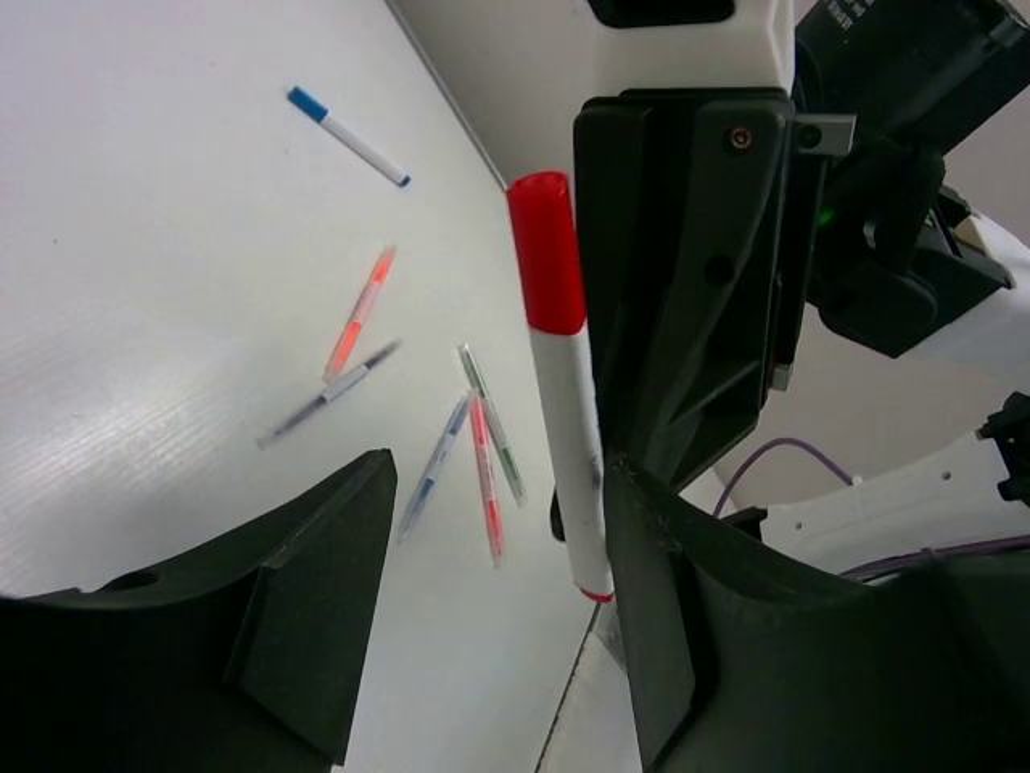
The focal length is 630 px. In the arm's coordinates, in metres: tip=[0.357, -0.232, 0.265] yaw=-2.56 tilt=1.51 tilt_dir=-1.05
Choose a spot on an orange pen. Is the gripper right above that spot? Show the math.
Orange pen: pixel (380, 272)
Going straight down, the gripper lands at: (492, 465)
Gap right in the picture: about 0.101 m, ignoring height (the point only appears left of the landing spot because of the viewpoint)
Gap up in the picture: about 0.310 m
Picture right, in the arm's axes = (cos(yaw), sin(yaw)) = (cos(-2.56), sin(-2.56)) = (-0.836, -0.549)
Picture up, in the arm's axes = (-sin(yaw), cos(yaw)) = (0.549, -0.836)
Move = gap right * picture right + gap up * picture up = 0.101 * (-0.836, -0.549) + 0.310 * (0.549, -0.836) = (0.086, -0.315) m
Goal = tip + move = (0.357, -0.232) + (0.086, -0.315) = (0.443, -0.547) m
Distance to move = sqrt(0.086^2 + (-0.315)^2) = 0.327 m
Lined up (within 0.02 m)? 0.327 >= 0.02, so no
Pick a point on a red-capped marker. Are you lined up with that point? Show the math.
Red-capped marker: pixel (538, 200)
Going straight down, the gripper lands at: (492, 465)
Gap right in the picture: about -0.037 m, ignoring height (the point only appears right of the landing spot because of the viewpoint)
Gap up in the picture: about 0.020 m
Picture right, in the arm's axes = (cos(yaw), sin(yaw)) = (cos(-2.56), sin(-2.56)) = (-0.836, -0.549)
Picture up, in the arm's axes = (-sin(yaw), cos(yaw)) = (0.549, -0.836)
Move = gap right * picture right + gap up * picture up = -0.037 * (-0.836, -0.549) + 0.020 * (0.549, -0.836) = (0.042, 0.004) m
Goal = tip + move = (0.357, -0.232) + (0.042, 0.004) = (0.399, -0.228) m
Distance to move = sqrt(0.042^2 + 0.004^2) = 0.042 m
Lined up (within 0.02 m)? 0.042 >= 0.02, so no
